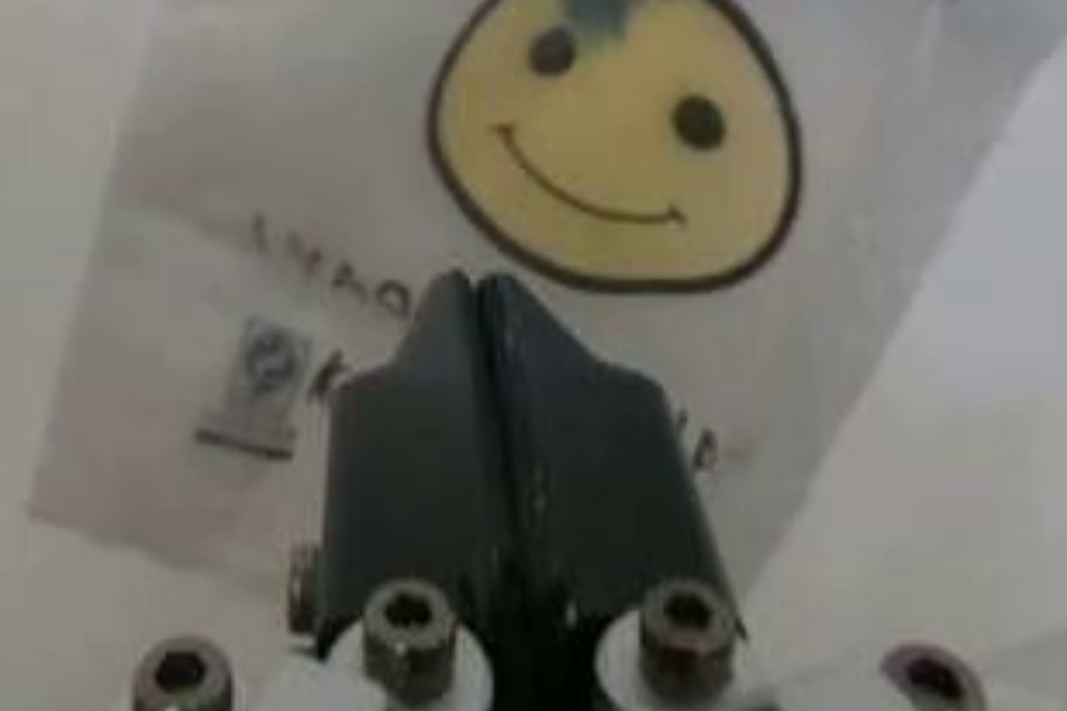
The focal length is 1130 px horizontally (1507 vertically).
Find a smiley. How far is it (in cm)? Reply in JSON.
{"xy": [612, 129], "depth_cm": 34.8}
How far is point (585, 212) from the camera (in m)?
0.361
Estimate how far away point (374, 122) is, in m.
0.334
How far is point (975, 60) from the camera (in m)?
0.363
